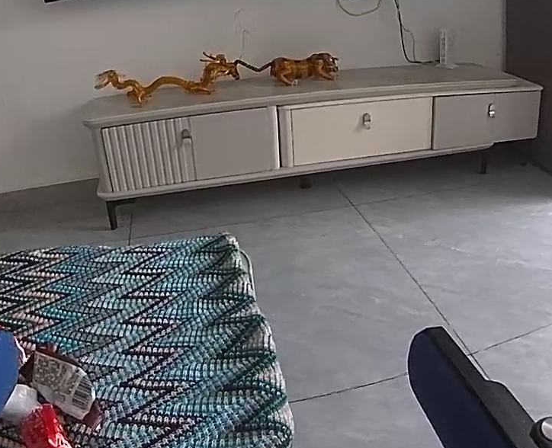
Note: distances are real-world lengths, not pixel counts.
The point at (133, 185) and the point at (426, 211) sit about 3 feet from each other.
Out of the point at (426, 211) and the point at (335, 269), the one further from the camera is the point at (426, 211).
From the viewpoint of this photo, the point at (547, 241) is 5 feet away.
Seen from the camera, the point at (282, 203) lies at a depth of 6 feet.
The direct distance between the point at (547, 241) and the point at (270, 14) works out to 4 feet.
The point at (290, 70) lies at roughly 5 feet from the camera.
